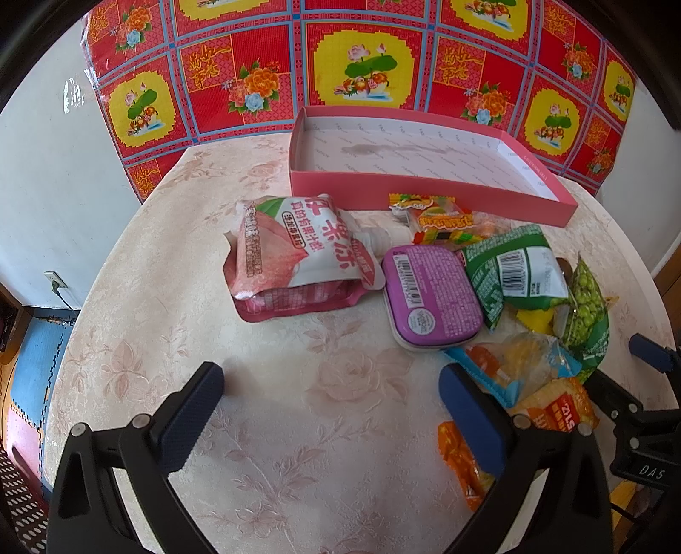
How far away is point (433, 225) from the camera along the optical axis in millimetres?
136

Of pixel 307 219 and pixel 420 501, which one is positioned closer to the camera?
pixel 420 501

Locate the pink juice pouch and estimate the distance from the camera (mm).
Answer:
(294, 260), 112 mm

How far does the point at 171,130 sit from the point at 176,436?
1.195 ft

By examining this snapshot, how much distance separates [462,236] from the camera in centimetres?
13.7

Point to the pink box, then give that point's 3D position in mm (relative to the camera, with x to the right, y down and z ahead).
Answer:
[426,188], at (66, -69, 159)

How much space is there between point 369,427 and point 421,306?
5.9cm

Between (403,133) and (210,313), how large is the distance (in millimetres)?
294

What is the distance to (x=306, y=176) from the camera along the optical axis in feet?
0.51

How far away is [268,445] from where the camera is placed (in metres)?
0.09

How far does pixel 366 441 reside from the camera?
9.5 centimetres

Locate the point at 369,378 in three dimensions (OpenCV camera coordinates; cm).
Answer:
(1.8, 4.0, 11.2)

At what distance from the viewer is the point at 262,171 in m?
0.22

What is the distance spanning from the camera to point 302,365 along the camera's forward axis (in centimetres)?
11.6

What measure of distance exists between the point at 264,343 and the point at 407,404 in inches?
2.89

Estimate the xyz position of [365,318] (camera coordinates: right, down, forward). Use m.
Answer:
(0.018, 0.014, 0.130)

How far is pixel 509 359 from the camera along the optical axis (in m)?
0.10

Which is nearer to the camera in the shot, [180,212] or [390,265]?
[390,265]

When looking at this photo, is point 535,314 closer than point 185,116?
Yes
